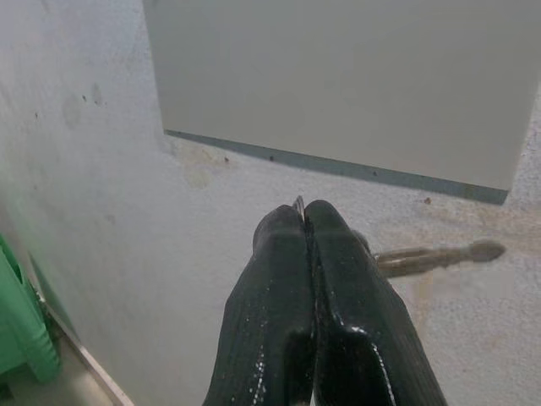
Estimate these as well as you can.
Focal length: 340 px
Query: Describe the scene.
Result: A black two-fingered gripper points at a pale, stained wall, with a thin shiny bit showing at its tips. A plain flat panel is above it, and a brownish peg-like piece sticks out to the right of the fingers. Part of a green object is visible at the lower left, near the floor.
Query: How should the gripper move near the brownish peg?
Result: Move slowly and keep the fingers from knocking the peg sideways, since it sits right beside them.
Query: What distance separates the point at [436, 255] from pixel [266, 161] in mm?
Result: 131
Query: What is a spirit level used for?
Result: It checks whether a surface is perfectly horizontal or vertical.
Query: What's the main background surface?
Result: It is a pale, slightly rough wall with some stains and marks.
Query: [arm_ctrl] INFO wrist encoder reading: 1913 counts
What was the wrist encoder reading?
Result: 1913 counts
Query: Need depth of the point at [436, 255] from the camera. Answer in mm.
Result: 193
